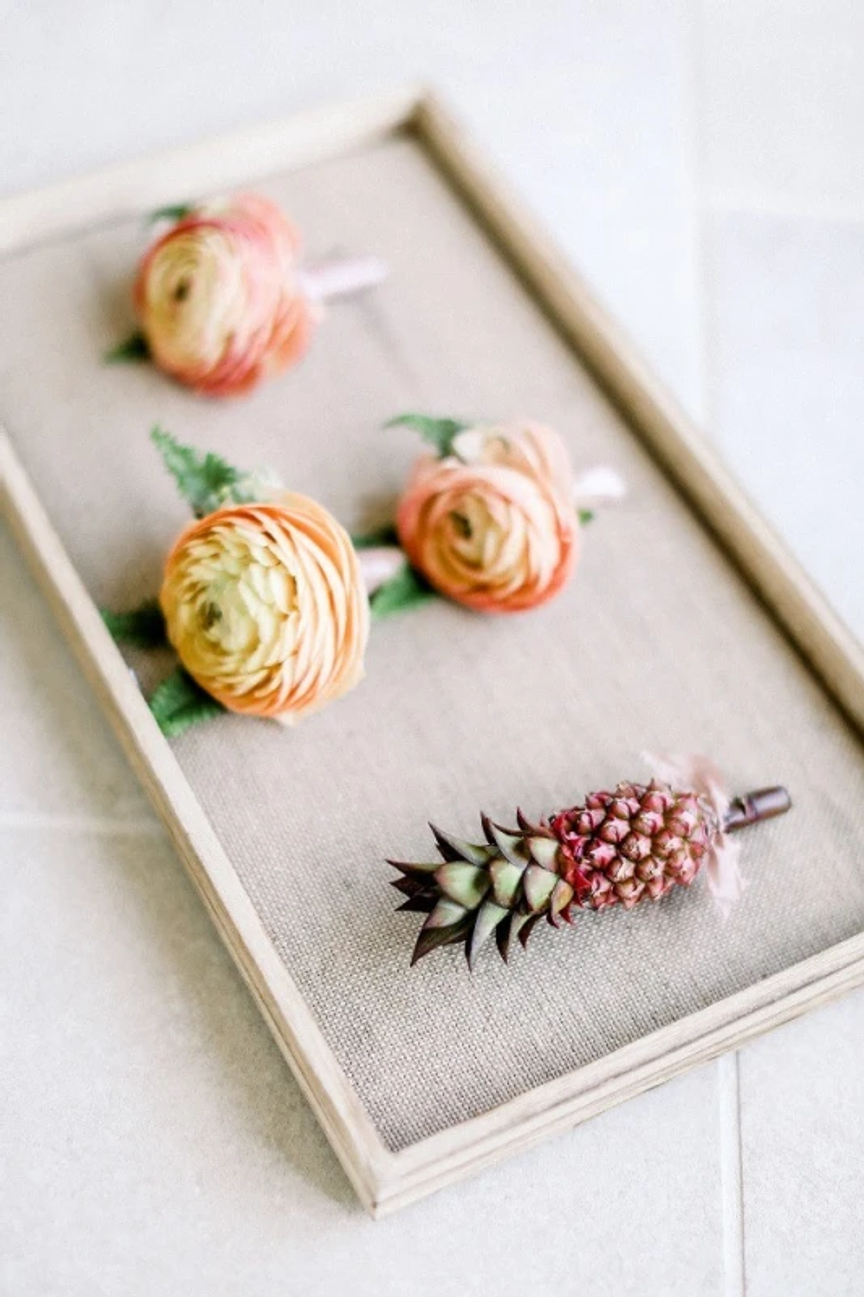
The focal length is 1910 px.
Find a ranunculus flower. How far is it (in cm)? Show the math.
Location: (268, 607)
Edge pixels: (229, 506), (308, 712)
Apparent size = sqrt((308 - 229)^2 + (712 - 506)^2) = 221 px
True size ≈ 5.3 cm
Distance = focal length * true size / apparent size = 1910 * 5.3 / 221 = 45.8 cm
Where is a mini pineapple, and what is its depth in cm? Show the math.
Location: (571, 863)
Edge pixels: (402, 908), (788, 798)
Apparent size = sqrt((788 - 402)^2 + (908 - 798)^2) = 401 px
True size ≈ 9.4 cm
Distance = focal length * true size / apparent size = 1910 * 9.4 / 401 = 44.8 cm
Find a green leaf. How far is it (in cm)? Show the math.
Location: (198, 474)
Edge pixels: (151, 435), (243, 503)
Apparent size = sqrt((243 - 151)^2 + (503 - 435)^2) = 114 px
True size ≈ 3.0 cm
Distance = focal length * true size / apparent size = 1910 * 3.0 / 114 = 50.3 cm
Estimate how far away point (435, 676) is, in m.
0.500
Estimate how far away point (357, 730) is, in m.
0.489
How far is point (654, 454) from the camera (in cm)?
54.4
